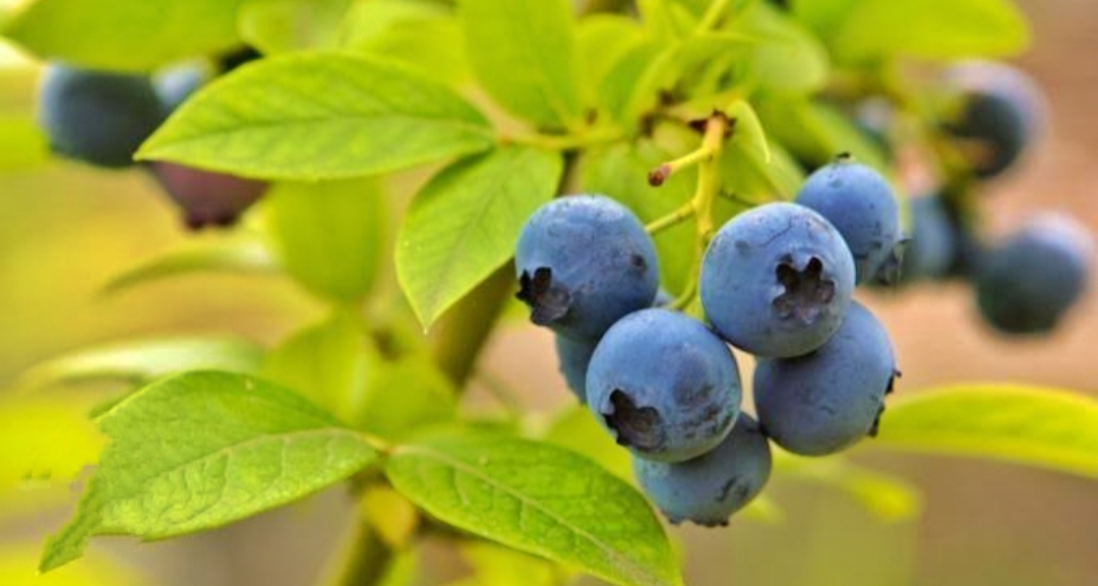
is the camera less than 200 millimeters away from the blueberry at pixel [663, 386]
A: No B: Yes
A
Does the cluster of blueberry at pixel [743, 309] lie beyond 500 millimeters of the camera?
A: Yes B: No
B
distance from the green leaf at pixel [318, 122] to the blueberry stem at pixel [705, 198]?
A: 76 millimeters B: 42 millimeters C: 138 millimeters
B
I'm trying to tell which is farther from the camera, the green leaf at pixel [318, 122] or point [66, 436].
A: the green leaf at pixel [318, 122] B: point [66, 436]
B
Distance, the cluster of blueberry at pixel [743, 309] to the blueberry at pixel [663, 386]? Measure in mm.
10 millimeters.
